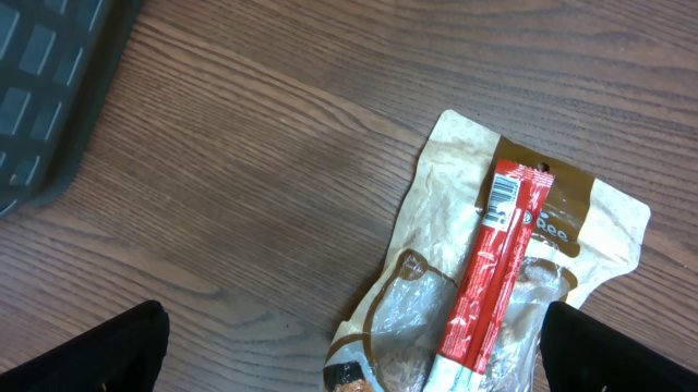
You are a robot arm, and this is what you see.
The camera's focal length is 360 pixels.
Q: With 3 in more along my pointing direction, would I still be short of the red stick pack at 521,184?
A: yes
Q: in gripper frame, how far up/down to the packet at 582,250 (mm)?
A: down: 57 mm
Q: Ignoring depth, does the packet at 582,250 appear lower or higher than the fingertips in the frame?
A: higher
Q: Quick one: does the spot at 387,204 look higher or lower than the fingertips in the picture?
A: higher
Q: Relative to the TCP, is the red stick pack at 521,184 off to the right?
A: yes
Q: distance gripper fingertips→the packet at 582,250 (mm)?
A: roughly 197 mm
